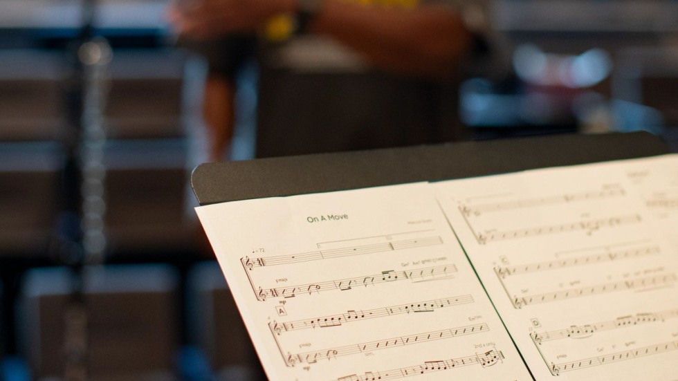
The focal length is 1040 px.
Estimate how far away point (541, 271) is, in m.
0.908
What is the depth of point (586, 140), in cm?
99.6
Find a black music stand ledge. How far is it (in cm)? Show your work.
Pixel: (409, 163)
Endpoints: (194, 184), (661, 142)
Size in the image = sqrt((661 - 194)**2 + (184 - 142)**2) = 469 px
True size ~ 42.0 cm
Depth = focal length * true size / size in the image = 1040 * 42.0 / 469 = 93.1 cm
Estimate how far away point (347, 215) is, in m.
0.890
